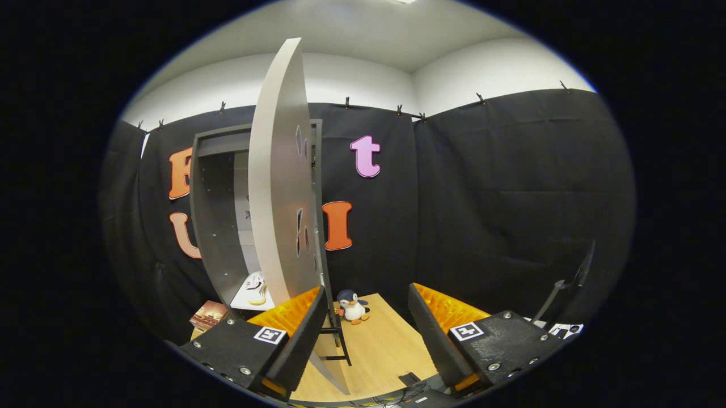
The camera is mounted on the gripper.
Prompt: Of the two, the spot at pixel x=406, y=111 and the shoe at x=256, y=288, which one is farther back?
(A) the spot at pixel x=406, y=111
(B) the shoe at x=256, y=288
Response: (A)

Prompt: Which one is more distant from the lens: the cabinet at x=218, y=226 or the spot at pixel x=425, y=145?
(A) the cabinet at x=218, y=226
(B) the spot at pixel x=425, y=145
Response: (B)

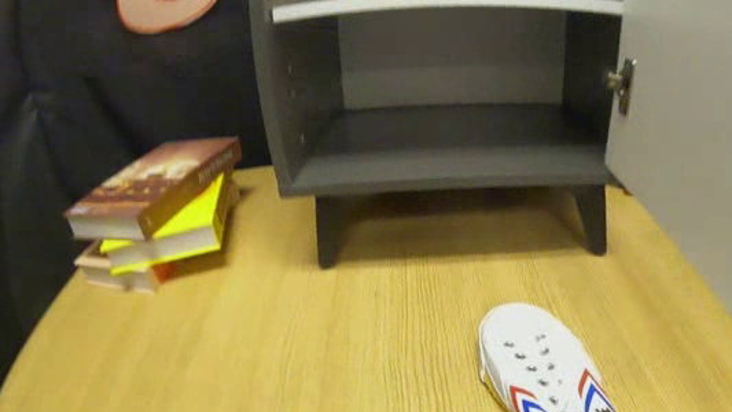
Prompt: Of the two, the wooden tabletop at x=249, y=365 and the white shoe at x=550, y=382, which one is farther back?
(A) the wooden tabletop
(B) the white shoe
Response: (A)

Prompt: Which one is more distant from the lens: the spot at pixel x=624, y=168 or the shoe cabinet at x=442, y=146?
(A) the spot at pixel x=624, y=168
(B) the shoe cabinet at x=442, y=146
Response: (B)

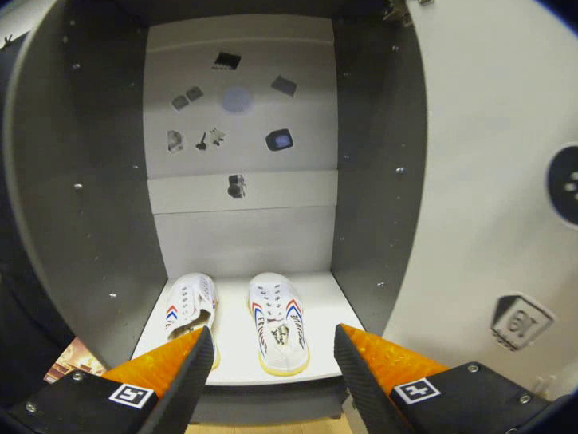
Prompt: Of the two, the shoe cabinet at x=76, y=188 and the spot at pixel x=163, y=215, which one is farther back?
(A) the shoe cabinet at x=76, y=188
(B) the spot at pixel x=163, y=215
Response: (B)

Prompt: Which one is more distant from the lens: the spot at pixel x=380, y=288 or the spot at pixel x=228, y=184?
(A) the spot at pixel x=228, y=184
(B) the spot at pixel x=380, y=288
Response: (A)

